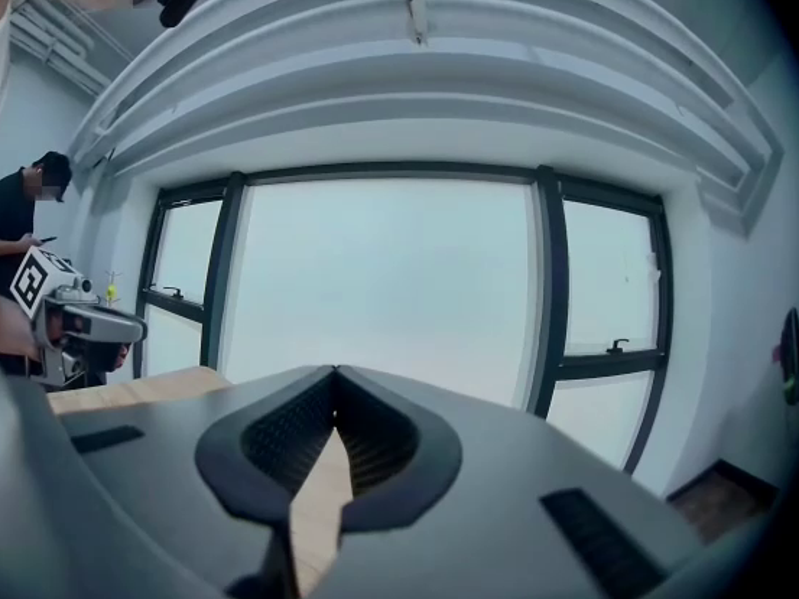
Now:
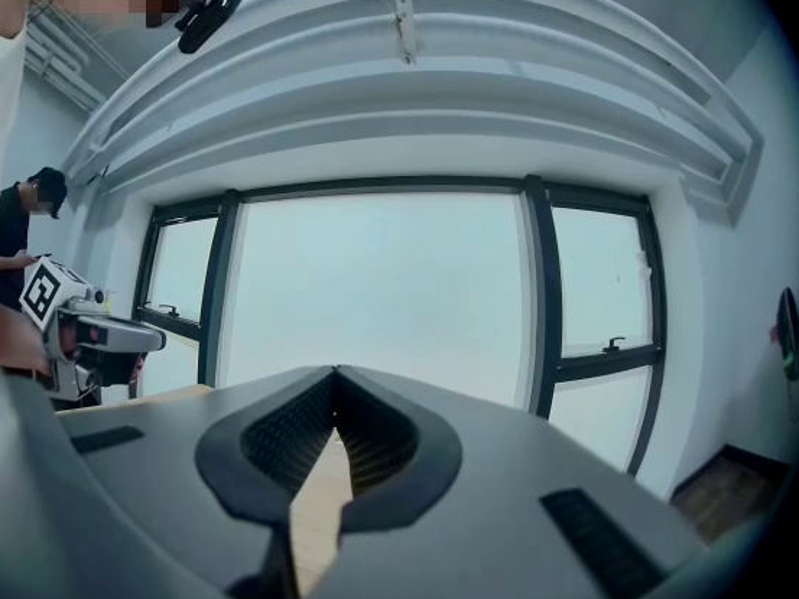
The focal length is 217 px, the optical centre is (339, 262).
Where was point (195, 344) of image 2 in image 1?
[198, 326]
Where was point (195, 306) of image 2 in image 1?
[199, 289]
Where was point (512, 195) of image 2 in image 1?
[523, 186]
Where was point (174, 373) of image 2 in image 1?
[176, 354]
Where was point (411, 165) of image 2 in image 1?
[420, 150]
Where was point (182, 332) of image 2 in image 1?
[186, 314]
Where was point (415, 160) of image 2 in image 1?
[425, 146]
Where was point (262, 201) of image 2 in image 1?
[267, 184]
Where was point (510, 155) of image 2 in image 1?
[524, 144]
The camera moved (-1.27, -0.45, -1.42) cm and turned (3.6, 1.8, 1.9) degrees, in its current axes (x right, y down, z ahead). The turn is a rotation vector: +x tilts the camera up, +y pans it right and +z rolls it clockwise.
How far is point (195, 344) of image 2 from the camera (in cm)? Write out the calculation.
Match in image 1: (198, 326)
Lens distortion: too large to triangulate
Estimated depth ≈ 117.3 cm
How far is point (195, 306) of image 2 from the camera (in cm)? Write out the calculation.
Match in image 1: (199, 289)
Lens distortion: too large to triangulate
Estimated depth ≈ 125.8 cm
